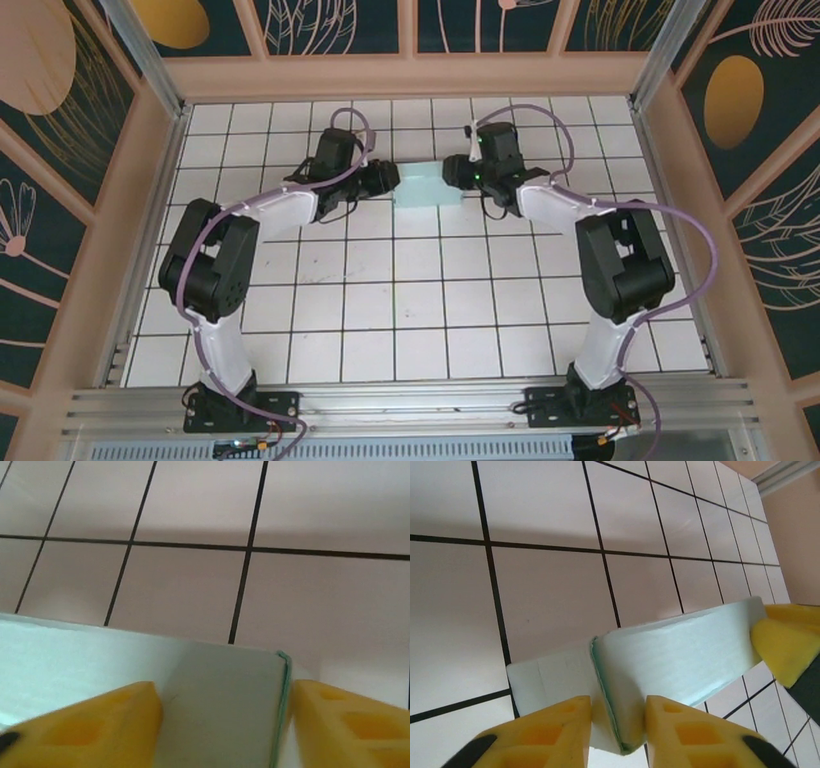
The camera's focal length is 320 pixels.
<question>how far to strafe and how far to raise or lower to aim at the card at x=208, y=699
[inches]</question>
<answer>0.2 in left / 0.2 in down</answer>
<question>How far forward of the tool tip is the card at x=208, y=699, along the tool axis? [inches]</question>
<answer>0.2 in</answer>
